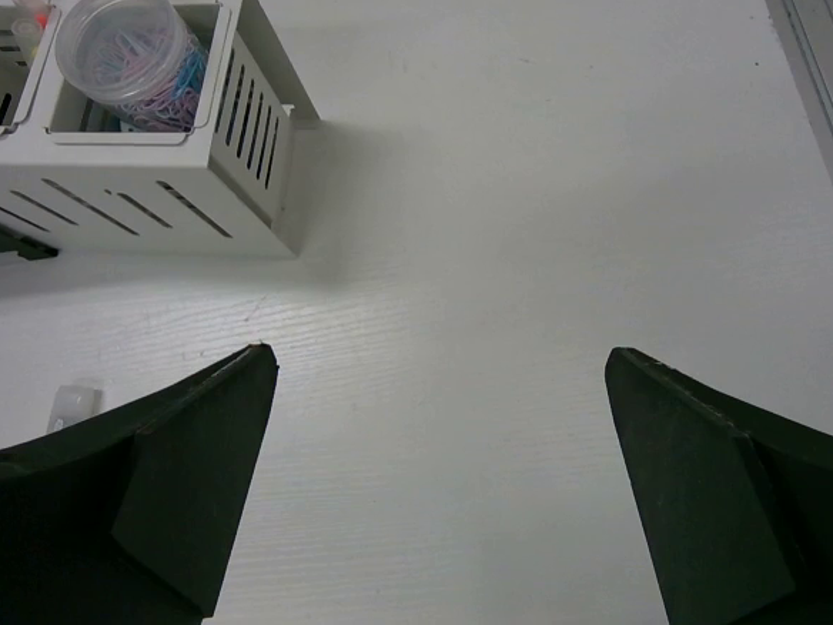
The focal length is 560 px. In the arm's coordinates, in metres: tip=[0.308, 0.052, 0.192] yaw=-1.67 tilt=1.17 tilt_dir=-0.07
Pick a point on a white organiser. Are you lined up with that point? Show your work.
White organiser: at (76, 186)
Spot straight below the gripper: (471, 417)
Error right in the image: about -0.193 m
Error up in the image: about 0.107 m
Image right, in the arm's axes = (cos(yaw), sin(yaw)) = (cos(-1.67), sin(-1.67)) = (-0.099, -0.995)
Image up, in the arm's axes = (-sin(yaw), cos(yaw)) = (0.995, -0.099)
Move = error right * image right + error up * image up = -0.193 * (-0.099, -0.995) + 0.107 * (0.995, -0.099) = (0.126, 0.181) m
New position = tip + move = (0.308, 0.052) + (0.126, 0.181) = (0.434, 0.233) m
Distance to move = sqrt(0.126^2 + 0.181^2) = 0.221 m
Lined up (within 0.02 m)? 0.221 >= 0.02, so no
